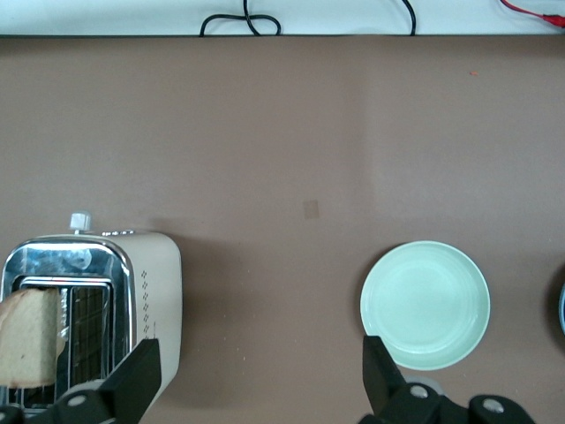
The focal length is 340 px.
Operator: For alignment with the slice, is a left correction of the hand required?
Robot: Yes
